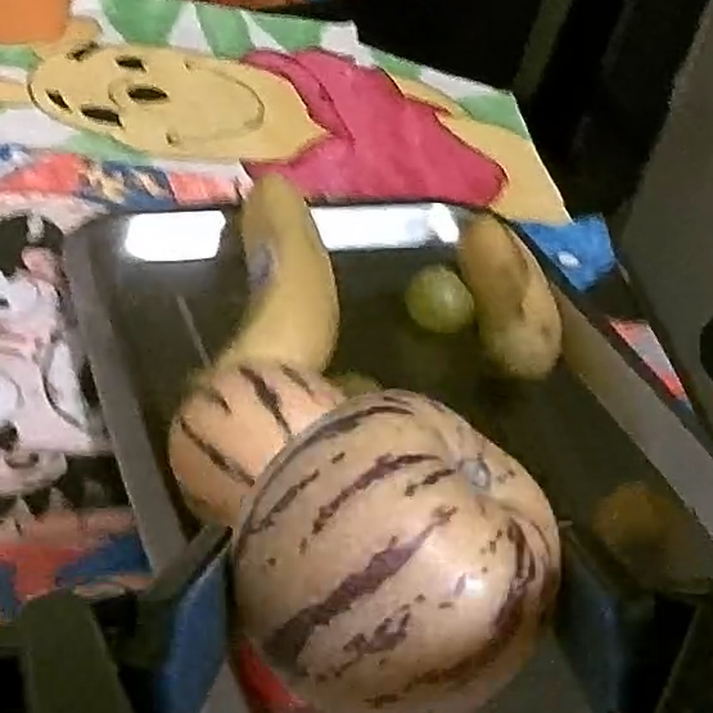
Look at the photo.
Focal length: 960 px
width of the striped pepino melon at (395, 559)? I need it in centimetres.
4.7 cm
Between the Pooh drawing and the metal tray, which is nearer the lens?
the metal tray
